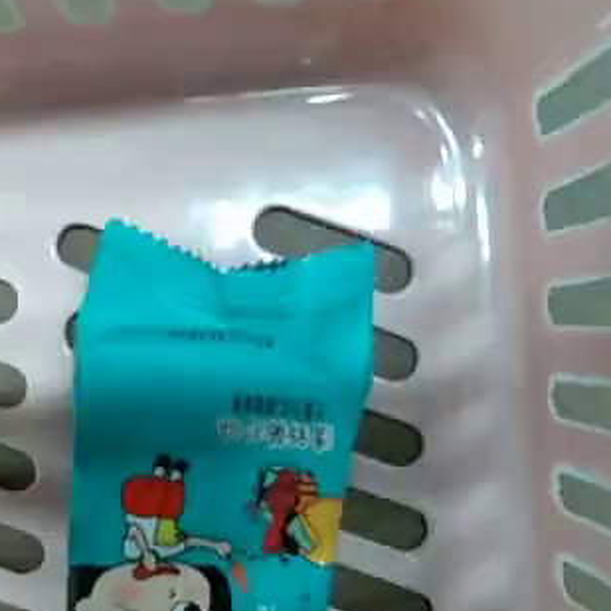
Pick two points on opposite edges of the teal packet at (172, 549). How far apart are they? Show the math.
Real span: about 4.3 cm
Edges: (69, 539), (327, 565)
Apparent span = sqrt((327 - 69)^2 + (565 - 539)^2) = 259 px
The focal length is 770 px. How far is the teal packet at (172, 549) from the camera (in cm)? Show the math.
Distance from the camera = focal length * real span / apparent span = 770 * 4.3 / 259 = 12.8 cm
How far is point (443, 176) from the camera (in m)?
0.153
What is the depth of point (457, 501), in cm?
16.0
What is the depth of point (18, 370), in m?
0.161
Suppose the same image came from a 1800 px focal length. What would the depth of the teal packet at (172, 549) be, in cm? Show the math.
Distance from the camera = focal length * real span / apparent span = 1800 * 4.3 / 259 = 29.9 cm
